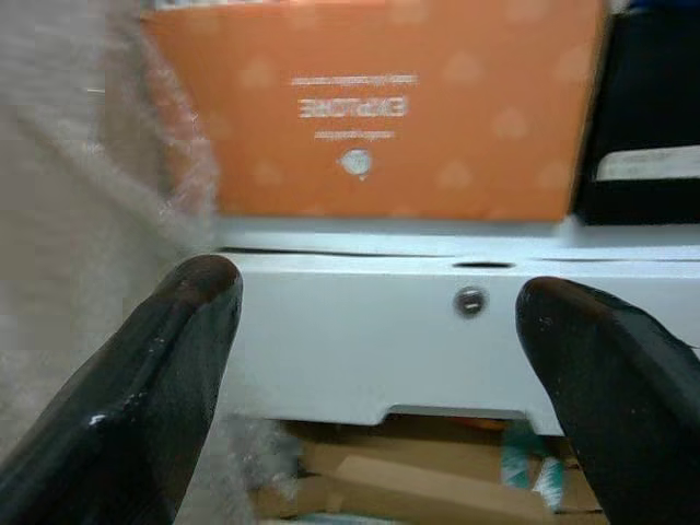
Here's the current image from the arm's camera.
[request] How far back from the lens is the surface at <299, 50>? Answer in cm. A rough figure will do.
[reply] 27 centimetres
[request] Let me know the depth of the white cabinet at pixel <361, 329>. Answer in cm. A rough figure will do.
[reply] 34 centimetres
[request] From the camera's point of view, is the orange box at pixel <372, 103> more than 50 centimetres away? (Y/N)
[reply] N
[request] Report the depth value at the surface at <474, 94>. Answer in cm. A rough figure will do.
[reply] 27 centimetres
